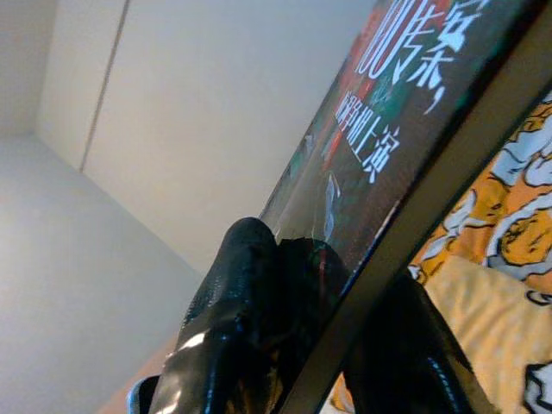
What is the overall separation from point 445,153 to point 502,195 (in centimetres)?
74.5

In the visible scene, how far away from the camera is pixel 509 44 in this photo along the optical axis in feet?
0.187

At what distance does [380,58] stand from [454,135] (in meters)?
0.058

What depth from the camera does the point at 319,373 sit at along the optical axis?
0.063 metres

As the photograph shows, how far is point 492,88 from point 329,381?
5.8 cm

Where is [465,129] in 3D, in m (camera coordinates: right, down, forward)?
(0.033, -0.014, 0.062)

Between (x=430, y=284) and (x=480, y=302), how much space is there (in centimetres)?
8.2

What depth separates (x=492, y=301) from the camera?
0.446 meters

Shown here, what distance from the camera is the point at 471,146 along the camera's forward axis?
6.2 cm

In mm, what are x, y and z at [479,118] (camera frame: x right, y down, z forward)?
(35, -15, 61)

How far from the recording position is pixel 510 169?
0.720m

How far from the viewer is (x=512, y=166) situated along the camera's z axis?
0.718m

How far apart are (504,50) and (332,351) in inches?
2.28

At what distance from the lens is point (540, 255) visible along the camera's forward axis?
0.490m

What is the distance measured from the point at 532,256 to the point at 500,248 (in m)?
0.076

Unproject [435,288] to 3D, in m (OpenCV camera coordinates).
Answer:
(0.234, 0.119, 0.517)

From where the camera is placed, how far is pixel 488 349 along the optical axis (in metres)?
0.405

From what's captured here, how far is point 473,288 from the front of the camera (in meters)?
0.480
